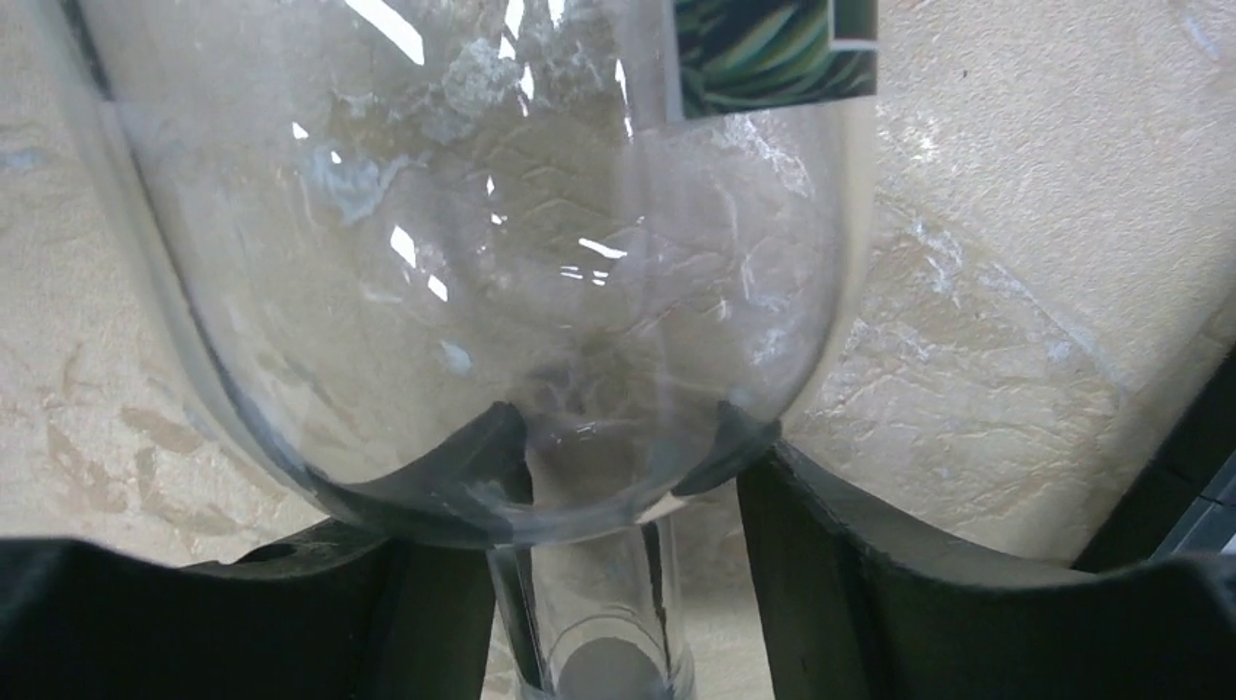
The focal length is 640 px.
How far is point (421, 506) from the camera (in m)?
0.09
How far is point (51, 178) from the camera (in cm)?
13.4
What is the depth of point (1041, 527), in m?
0.16
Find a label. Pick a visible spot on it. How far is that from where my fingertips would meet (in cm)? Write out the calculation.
Where the fingertips would meet: pixel (621, 471), depth ≈ 14.8 cm
Label: pixel (770, 51), depth ≈ 11.9 cm
Ahead = object depth - fingertip depth = 11.9 - 14.8 = -2.9 cm
Right of the fingertips ≈ 2.9 cm
Down from the fingertips ≈ -8.4 cm
Distance = √(ahead² + right² + down²) = √((-2.9)² + 2.9² + (-8.4)²) = 9.3 cm
